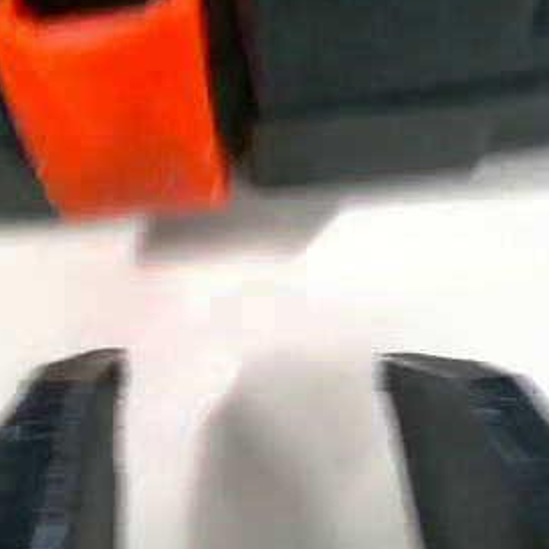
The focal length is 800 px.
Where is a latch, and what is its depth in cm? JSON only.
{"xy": [112, 89], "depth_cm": 9.7}
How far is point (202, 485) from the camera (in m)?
0.120
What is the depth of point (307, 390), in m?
0.123
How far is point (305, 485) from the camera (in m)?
0.117
